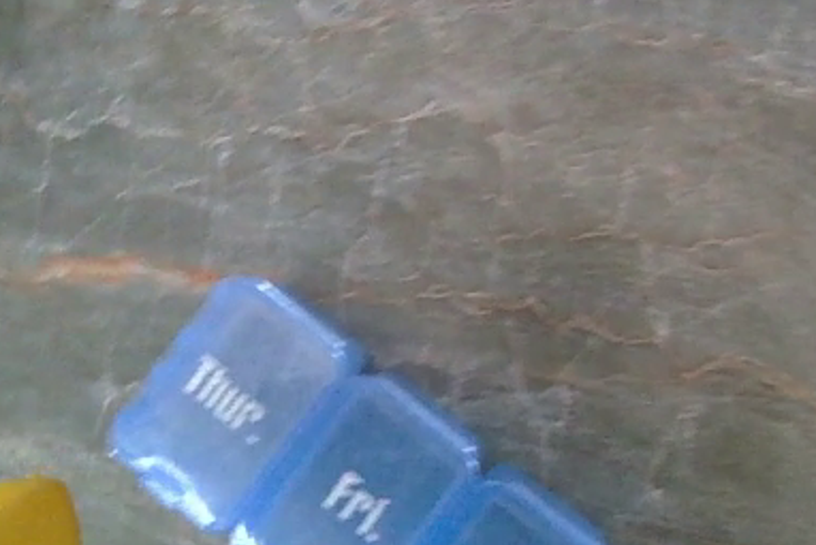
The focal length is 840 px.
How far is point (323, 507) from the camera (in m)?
0.140
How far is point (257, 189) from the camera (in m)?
0.172
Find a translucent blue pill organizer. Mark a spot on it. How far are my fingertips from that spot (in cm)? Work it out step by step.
Where the fingertips would meet: pixel (488, 521), depth ≈ 9.3 cm
Translucent blue pill organizer: pixel (242, 375), depth ≈ 14.4 cm
Ahead = object depth - fingertip depth = 14.4 - 9.3 = 5.1 cm
Right of the fingertips ≈ -4.2 cm
Down from the fingertips ≈ -0.6 cm
Distance = √(ahead² + right² + down²) = √(5.1² + (-4.2)² + (-0.6)²) = 6.6 cm
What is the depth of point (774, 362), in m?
0.160
